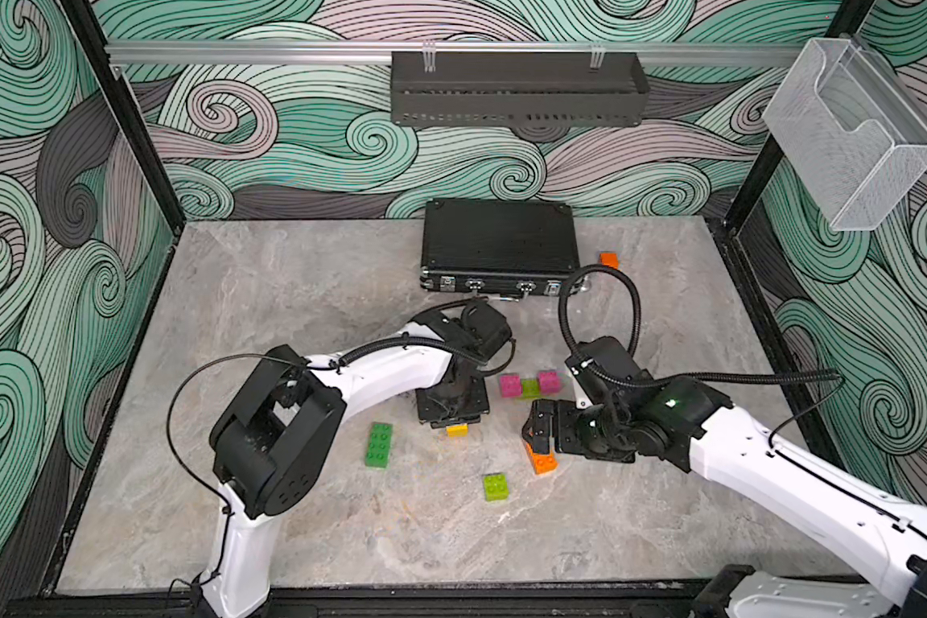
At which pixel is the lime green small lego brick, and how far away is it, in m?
(495, 486), 0.863 m
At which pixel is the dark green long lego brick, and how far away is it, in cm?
(381, 440), 91.0 cm
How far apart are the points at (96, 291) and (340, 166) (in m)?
0.494
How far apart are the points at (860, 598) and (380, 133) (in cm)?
95.2
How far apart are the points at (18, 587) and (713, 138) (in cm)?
134.6
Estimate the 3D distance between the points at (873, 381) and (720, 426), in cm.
54.7
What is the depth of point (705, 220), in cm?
125.6
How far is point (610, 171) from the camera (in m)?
1.198
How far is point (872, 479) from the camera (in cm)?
89.8
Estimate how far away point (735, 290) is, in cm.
113.4
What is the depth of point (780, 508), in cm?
49.9
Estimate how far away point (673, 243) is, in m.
1.203
